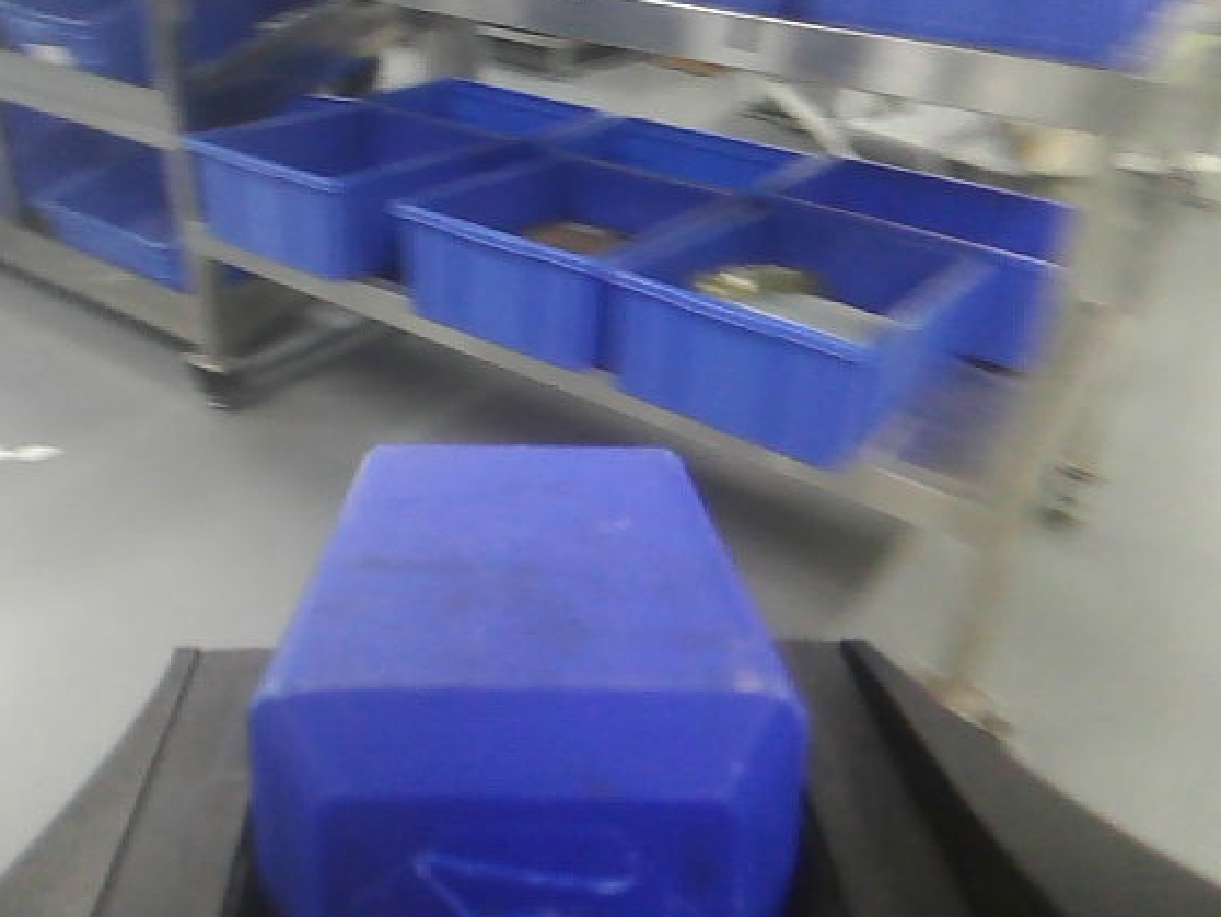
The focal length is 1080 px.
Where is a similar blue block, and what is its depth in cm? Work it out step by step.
Location: (528, 712)
Edges: (252, 715), (804, 715)
Size in the image = 804 - 252 = 552 px
Real size ≈ 4.1 cm
Distance = focal length * real size / size in the image = 1080 * 4.1 / 552 = 8.0 cm
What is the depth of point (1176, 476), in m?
2.044
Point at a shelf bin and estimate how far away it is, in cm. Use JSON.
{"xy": [806, 392], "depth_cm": 122.9}
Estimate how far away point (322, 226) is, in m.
1.594
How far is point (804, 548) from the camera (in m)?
1.842
